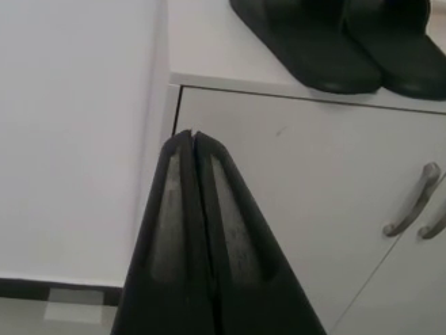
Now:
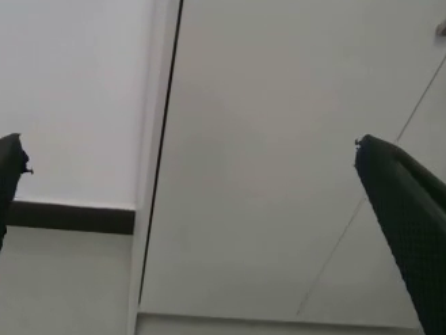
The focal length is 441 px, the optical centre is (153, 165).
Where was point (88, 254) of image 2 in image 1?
[82, 326]
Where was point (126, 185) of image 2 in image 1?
[121, 263]
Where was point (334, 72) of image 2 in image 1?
[294, 257]
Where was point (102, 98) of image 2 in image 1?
[96, 200]
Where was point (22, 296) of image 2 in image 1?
out of view
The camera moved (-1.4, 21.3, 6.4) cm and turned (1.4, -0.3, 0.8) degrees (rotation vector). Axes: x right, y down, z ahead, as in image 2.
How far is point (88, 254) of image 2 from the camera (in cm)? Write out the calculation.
Same point in image 1: (82, 326)
Lens distortion: small
With the camera's turn undone = (82, 326) rotated by (-1.4, 0.3, -0.8) degrees = (86, 339)
Shift in y = 339 - 254 = 85 px
Pixels from centre = 339 - 165 = 174 px
Depth = (focal length * move down - pixels from centre * move ahead) / shift = (441 * 21.3 - 174 * 6.4) / 85 = (9393.3 - 1113.6) / 85 = 8279.7 / 85 = 97.4 cm
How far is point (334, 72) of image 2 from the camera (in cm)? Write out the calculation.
Same point in image 1: (294, 257)
Lens distortion: small
With the camera's turn undone = (294, 257) rotated by (-1.4, 0.3, -0.8) degrees = (299, 266)
Shift in y = 266 - 72 = 194 px
Pixels from centre = 266 - 165 = 101 px
Depth = (focal length * move down - pixels from centre * move ahead) / shift = (441 * 21.3 - 101 * 6.4) / 194 = (9393.3 - 646.4) / 194 = 8746.9 / 194 = 45.1 cm
